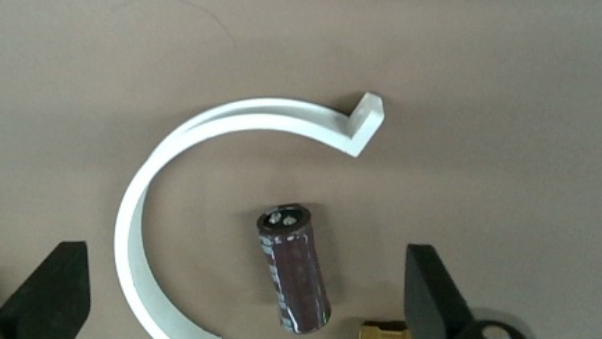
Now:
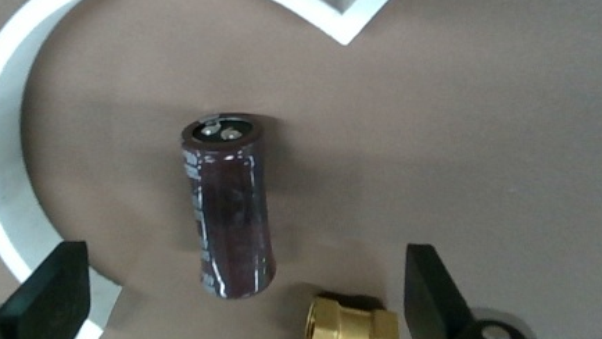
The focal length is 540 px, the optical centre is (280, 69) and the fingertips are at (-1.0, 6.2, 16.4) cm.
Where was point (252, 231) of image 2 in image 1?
[312, 284]
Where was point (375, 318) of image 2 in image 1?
[405, 335]
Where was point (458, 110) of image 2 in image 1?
[439, 182]
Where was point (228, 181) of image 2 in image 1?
[291, 252]
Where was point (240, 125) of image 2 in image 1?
[294, 213]
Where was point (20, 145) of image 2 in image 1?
[142, 246]
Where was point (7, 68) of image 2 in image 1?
[138, 202]
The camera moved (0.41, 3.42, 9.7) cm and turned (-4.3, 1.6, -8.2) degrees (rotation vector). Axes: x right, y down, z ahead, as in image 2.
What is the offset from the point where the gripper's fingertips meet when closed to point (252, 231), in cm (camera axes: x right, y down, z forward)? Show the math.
In image 1: (312, 284)
Lens distortion: small
Without the rotation = (312, 284) rotated by (4.3, -1.6, 8.2) degrees = (269, 240)
Parallax in x = 269 − 252 = 17 px
Pixels from centre = 269 − 280 = -11 px
Depth = (focal length × move right − pixels from centre × move ahead) / parallax = (540 × 0.41 − (-11) × 9.7) / 17 = (221.4 − (-106.7)) / 17 = 328.1 / 17 = 19.3 cm
Right of the camera = (x − centre x) × depth / focal length = (252 − 280) × 19.3 / 540 = -1.0 cm
Down from the camera = (y − centre y) × depth / focal length = (231 − 69) × 19.3 / 540 = 5.8 cm
From the fingertips = (right, down, depth) − fingertips = (-1.0, 5.8, 19.3) − (-1.0, 6.2, 16.4) = (0.0, -0.4, 2.9) cm
Between the fingers? no
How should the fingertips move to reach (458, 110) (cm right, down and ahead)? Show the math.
In image 1: (439, 182)
Lens distortion: small
Without the rotation = (439, 182) rotated by (4.3, -1.6, 8.2) degrees = (406, 160)
Parallax in x = 406 − 458 = -52 px
Pixels from centre = 406 − 280 = 126 px
Depth = (focal length × move right − pixels from centre × move ahead) / parallax = (540 × 0.41 − 126 × 9.7) / (-52) = (221.4 − 1222.2) / (-52) = -1000.8 / (-52) = 19.2 cm
Right of the camera = (x − centre x) × depth / focal length = (458 − 280) × 19.2 / 540 = 6.3 cm
Down from the camera = (y − centre y) × depth / focal length = (110 − 69) × 19.2 / 540 = 1.5 cm
From the fingertips = (right, down, depth) − fingertips = (6.3, 1.5, 19.2) − (-1.0, 6.2, 16.4) = (7.3, -4.7, 2.8) cm
Between the fingers? no
